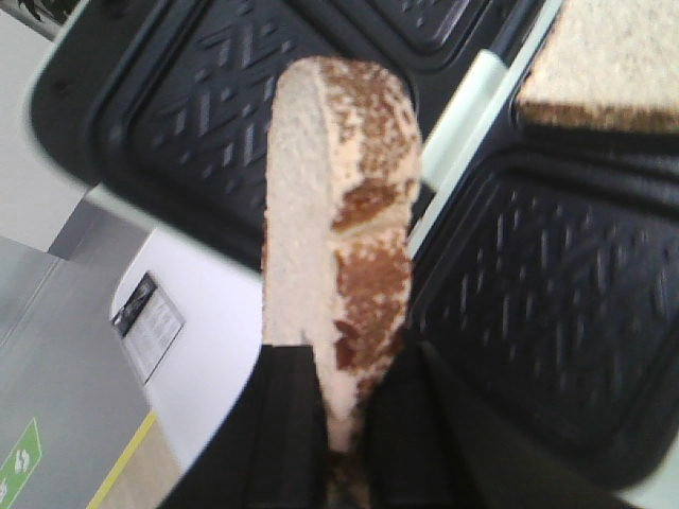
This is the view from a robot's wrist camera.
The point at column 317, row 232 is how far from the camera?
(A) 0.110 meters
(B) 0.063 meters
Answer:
A
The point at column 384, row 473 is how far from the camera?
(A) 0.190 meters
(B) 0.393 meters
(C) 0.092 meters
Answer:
C
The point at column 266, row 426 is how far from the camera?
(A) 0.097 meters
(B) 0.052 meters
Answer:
A
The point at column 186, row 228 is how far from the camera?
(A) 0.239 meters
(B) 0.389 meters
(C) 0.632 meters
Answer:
A
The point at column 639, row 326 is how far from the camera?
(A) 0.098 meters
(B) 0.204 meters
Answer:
B
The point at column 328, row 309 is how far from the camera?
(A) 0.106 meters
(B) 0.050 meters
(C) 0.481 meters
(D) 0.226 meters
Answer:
A
